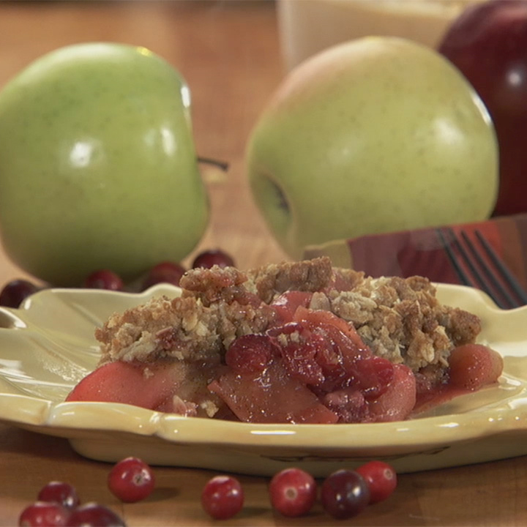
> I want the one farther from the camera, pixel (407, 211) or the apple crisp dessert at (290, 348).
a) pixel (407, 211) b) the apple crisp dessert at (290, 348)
a) pixel (407, 211)
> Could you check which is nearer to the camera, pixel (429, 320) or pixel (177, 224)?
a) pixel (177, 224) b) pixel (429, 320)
b) pixel (429, 320)
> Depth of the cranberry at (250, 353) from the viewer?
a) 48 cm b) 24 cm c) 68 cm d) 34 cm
a) 48 cm
